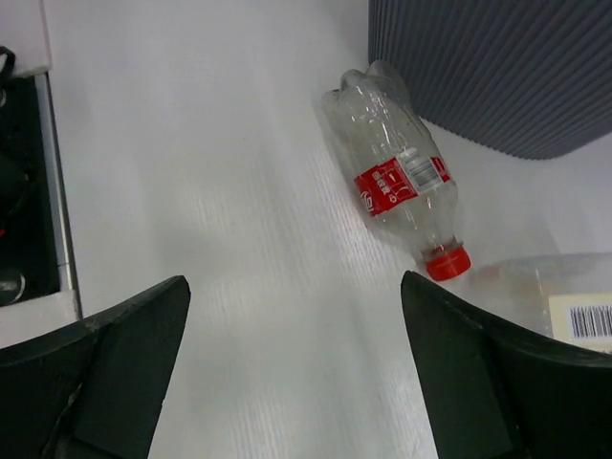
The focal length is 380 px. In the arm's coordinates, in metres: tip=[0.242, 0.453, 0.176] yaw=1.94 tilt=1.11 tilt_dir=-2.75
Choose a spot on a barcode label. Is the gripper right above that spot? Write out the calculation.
Barcode label: at (564, 306)
Going straight down, the gripper lands at: (310, 302)
Offset right in the picture ≈ 0.140 m
Offset up in the picture ≈ -0.009 m
Picture right, in the arm's axes = (cos(yaw), sin(yaw)) = (cos(1.94), sin(1.94)) = (-0.361, 0.933)
Picture up, in the arm's axes = (-sin(yaw), cos(yaw)) = (-0.933, -0.361)
Move = offset right × picture right + offset up × picture up = 0.140 × (-0.361, 0.933) + (-0.009) × (-0.933, -0.361) = (-0.042, 0.134) m
Target = tip + move = (0.242, 0.453) + (-0.042, 0.134) = (0.200, 0.587) m
Length of the move = √((-0.042)² + 0.134²) = 0.140 m
Lined up (within 0.02 m)? 0.140 ≥ 0.02, so no
